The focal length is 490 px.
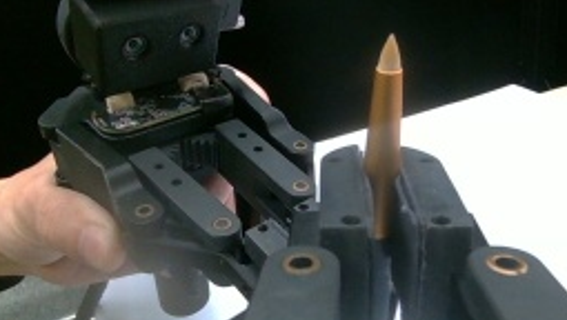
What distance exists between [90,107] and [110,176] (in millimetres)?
38

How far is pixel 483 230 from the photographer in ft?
1.180

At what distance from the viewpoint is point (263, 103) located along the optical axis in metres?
0.182

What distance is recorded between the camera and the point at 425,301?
7.7 cm

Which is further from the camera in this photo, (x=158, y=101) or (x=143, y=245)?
(x=158, y=101)

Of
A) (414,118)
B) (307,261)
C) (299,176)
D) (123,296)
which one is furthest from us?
(414,118)

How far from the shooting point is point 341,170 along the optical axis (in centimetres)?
9.8

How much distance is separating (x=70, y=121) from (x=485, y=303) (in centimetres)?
14.5

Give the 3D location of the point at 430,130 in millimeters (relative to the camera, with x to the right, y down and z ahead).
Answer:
(162, -33, 518)

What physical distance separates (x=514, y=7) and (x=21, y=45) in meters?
1.051

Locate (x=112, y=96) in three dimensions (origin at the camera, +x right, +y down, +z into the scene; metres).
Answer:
(-0.055, -0.021, 0.164)

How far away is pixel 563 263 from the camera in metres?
0.314

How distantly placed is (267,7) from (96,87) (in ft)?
2.585

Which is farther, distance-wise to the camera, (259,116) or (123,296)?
(123,296)

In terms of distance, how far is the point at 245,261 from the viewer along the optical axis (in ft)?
0.436

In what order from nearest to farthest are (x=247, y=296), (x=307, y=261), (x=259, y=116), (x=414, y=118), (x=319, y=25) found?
(x=307, y=261), (x=247, y=296), (x=259, y=116), (x=414, y=118), (x=319, y=25)

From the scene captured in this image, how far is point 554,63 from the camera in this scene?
46.69 inches

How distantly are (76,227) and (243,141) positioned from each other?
2.24 inches

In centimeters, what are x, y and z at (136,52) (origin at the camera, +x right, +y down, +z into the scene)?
(-4.5, -3.3, 15.4)

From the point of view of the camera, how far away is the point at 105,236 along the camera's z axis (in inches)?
5.78

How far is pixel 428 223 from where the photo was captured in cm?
7.5

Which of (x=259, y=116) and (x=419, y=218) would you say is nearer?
(x=419, y=218)

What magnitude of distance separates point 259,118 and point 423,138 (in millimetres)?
363
